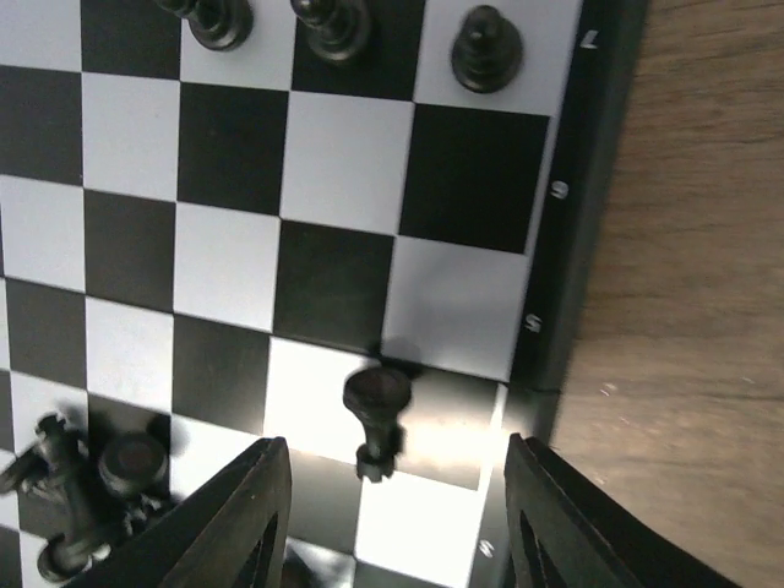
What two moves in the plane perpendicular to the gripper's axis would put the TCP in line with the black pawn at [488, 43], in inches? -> The in-plane displacement from the gripper axis to the black pawn at [488, 43] amounts to 0.6 in to the right and 3.0 in up.
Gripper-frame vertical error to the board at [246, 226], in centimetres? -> For the arm to point straight at the board at [246, 226], its up/down shift in the gripper frame is 3.4 cm up.
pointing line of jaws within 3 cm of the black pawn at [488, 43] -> No
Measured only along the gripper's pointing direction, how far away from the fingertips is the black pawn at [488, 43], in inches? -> The black pawn at [488, 43] lies ahead of the gripper tips, along the gripper axis, by 1.1 in.
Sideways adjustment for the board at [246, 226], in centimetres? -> In the left-right direction, the board at [246, 226] is displaced from the claw by 4.1 cm to the left.
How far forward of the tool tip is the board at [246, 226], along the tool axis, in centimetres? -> The fingertips would draw level with the board at [246, 226] after a forward move of 5.2 cm.
